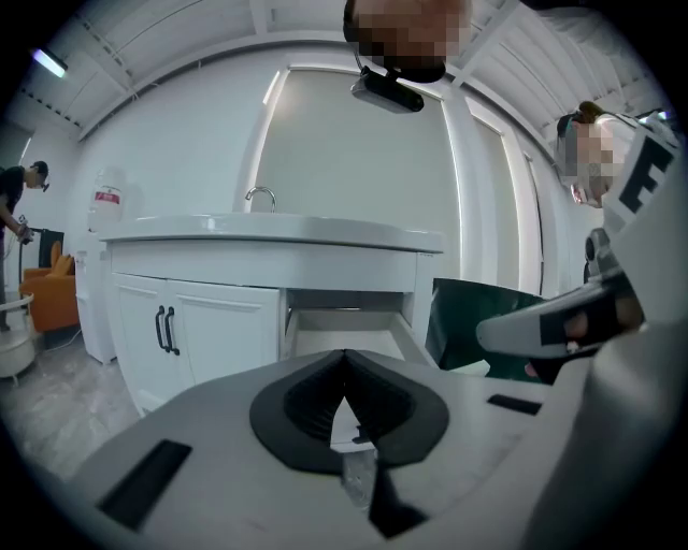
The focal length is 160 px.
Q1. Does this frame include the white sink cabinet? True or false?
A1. true

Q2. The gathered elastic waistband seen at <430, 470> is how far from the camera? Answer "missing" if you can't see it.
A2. missing

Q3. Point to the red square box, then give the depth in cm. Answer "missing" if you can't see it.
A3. missing

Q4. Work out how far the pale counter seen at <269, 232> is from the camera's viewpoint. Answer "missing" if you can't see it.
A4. 27.7 centimeters or so.

